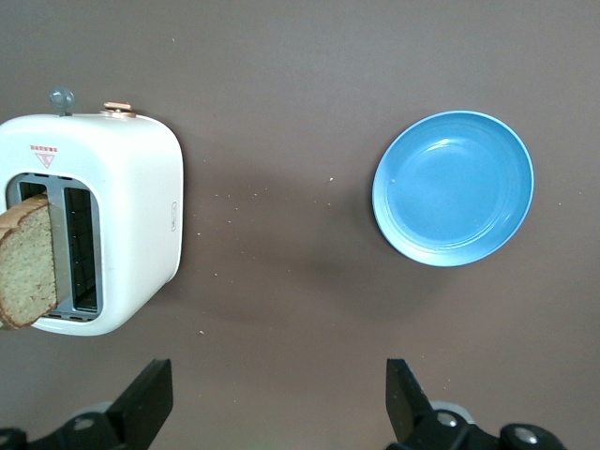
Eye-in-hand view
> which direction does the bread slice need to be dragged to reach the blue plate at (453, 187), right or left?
right
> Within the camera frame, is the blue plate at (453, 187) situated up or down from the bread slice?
up
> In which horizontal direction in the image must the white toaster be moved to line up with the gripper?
right
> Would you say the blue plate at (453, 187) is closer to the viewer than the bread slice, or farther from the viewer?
farther
